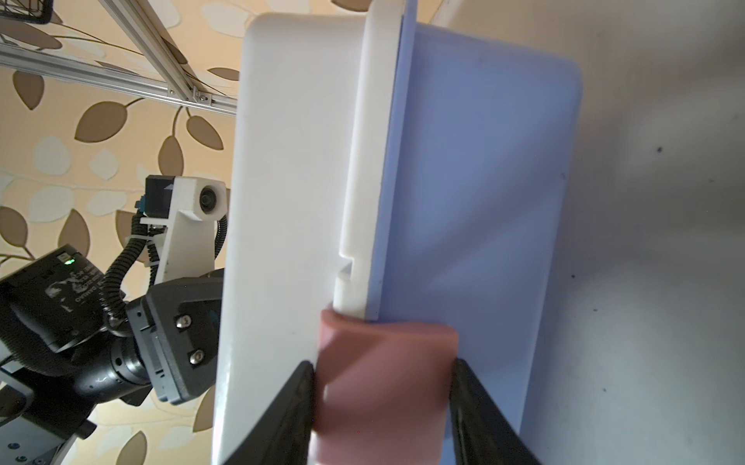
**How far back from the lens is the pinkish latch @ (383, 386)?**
84 millimetres

